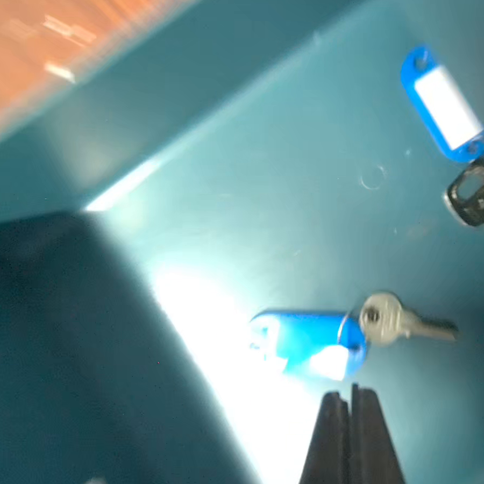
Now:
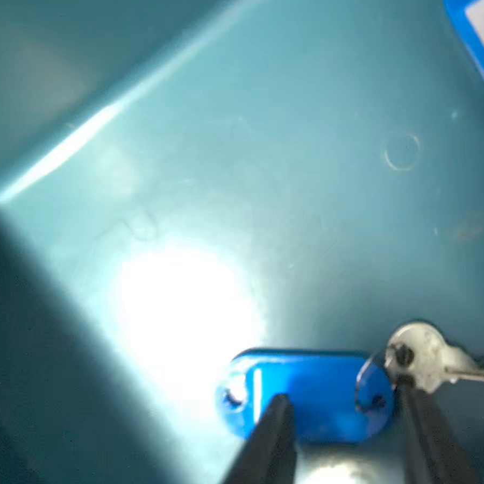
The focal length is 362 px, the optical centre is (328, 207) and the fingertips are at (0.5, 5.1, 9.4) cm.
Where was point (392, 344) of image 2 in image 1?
[365, 307]
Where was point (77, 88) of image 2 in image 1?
[152, 136]
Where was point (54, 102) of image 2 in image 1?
[137, 146]
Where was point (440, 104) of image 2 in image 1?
[398, 145]
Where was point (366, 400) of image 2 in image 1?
[347, 344]
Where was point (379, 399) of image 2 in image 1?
[356, 346]
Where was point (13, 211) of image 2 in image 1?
[100, 215]
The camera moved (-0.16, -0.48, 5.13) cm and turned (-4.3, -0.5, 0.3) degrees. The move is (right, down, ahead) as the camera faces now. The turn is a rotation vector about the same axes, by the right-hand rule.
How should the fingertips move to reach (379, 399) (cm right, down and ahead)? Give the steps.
Same point in image 1: (356, 346)
Lens distortion: small
Without the rotation = (356, 346) rotated by (4.3, 0.5, -0.3) degrees = (359, 316)
Parallax in y = 316 - 399 = -83 px
Pixels from centre = 316 - 207 = 109 px
Depth = (focal length · move down - pixels from centre · move ahead) / parallax = (362 · (-0.48) - 109 · 5.13) / (-83) = (-173.76 - 559.17) / (-83) = -732.93 / (-83) = 8.8 cm
Right of the camera ≈ 1.2 cm
Down from the camera ≈ 4.4 cm
From the fingertips = (right, down, depth) - fingertips = (1.2, 4.4, 8.8) - (0.5, 5.1, 9.4) = (0.7, -0.7, -0.6) cm
If I closed now, would that point be between the fingertips? yes
